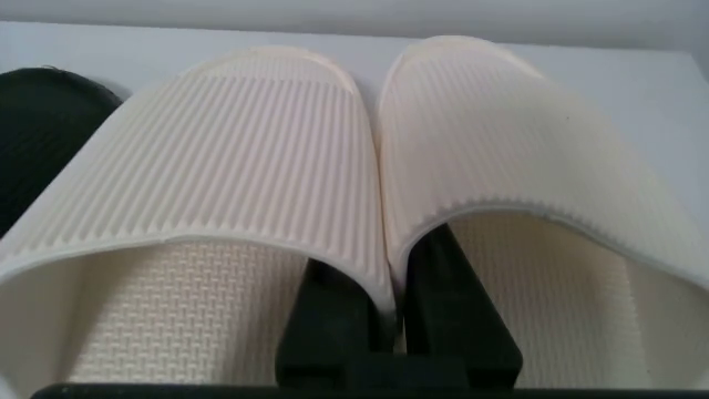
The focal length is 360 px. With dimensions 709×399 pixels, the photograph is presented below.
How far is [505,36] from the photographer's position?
282 millimetres
